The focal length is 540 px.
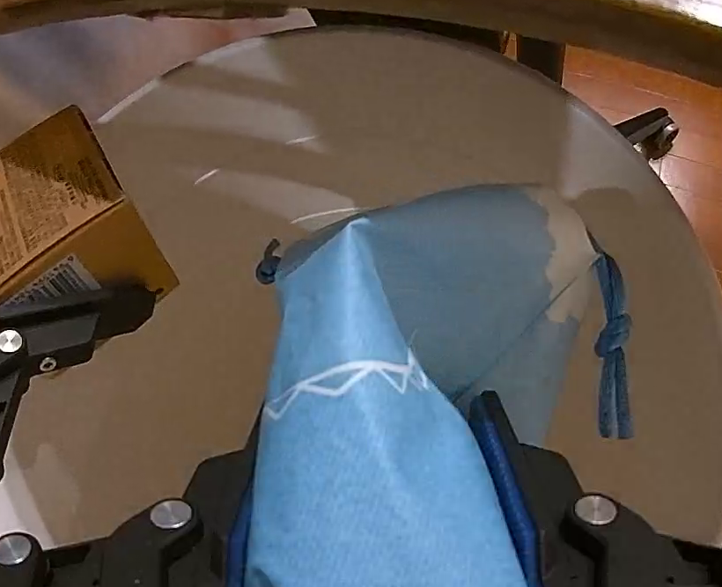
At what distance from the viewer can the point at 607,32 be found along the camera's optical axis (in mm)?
73

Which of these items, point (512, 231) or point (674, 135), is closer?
point (512, 231)

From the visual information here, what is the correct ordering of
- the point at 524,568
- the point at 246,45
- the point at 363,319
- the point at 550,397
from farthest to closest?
the point at 246,45 > the point at 550,397 > the point at 363,319 > the point at 524,568

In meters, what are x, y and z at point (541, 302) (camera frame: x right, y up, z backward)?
(0.036, -0.002, -0.105)

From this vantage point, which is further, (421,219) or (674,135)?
(674,135)

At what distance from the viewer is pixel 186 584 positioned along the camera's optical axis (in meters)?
0.066

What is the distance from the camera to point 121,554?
66 millimetres

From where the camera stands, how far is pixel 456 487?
77 millimetres

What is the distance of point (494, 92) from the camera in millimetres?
151

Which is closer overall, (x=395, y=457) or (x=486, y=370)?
(x=395, y=457)

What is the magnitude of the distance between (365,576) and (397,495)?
0.013 meters

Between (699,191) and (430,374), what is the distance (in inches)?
38.67

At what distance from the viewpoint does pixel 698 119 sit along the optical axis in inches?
34.80

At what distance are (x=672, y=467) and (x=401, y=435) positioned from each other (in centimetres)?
9.0

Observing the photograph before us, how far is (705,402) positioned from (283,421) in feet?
0.351

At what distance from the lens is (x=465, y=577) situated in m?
0.066

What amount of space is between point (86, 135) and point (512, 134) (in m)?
0.124

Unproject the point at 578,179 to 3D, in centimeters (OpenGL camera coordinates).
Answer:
(6.0, 3.2, -13.9)

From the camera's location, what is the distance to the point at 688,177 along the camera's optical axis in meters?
0.859

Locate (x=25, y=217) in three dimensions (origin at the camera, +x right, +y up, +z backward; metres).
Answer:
(-0.089, 0.020, -0.123)

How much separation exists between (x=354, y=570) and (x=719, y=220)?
100.9 centimetres

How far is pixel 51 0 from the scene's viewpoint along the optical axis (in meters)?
0.113

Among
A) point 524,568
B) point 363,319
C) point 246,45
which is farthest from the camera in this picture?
point 246,45
